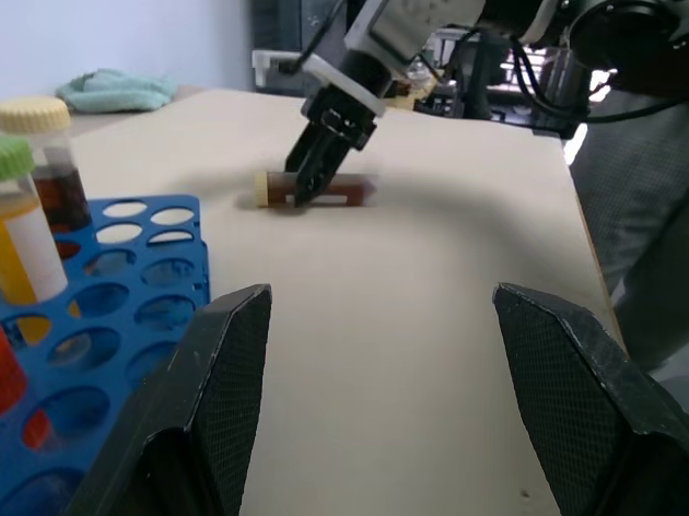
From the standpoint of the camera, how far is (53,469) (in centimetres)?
13.6

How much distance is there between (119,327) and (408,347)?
150mm

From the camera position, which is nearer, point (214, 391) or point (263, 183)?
point (214, 391)

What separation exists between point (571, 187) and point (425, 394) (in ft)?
1.143

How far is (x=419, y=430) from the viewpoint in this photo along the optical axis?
0.660 feet

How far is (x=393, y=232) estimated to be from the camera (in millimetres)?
361

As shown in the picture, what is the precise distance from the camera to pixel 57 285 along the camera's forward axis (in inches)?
8.39

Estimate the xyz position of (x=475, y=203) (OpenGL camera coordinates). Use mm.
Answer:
(124, 52, -413)

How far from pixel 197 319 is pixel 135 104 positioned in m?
0.699

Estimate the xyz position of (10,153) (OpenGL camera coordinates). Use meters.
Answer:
(-0.140, 0.044, -0.177)

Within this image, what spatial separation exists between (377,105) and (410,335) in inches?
8.06

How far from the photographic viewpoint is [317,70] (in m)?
0.345

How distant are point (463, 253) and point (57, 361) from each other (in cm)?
27.0

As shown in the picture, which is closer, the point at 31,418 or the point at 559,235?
the point at 31,418

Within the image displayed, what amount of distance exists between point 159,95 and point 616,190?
30.91 inches

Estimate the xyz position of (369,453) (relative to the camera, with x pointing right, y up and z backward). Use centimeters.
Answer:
(1.1, -8.7, -19.1)

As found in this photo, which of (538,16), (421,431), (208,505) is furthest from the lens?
(538,16)

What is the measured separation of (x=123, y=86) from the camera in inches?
26.31

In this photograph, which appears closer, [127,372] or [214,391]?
[214,391]

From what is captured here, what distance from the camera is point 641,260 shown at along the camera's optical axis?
0.807 meters

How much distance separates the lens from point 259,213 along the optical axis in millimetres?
378

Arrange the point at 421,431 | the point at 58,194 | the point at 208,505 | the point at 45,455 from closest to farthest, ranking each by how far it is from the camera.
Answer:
the point at 208,505, the point at 45,455, the point at 421,431, the point at 58,194

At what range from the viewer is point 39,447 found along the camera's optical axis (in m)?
0.145
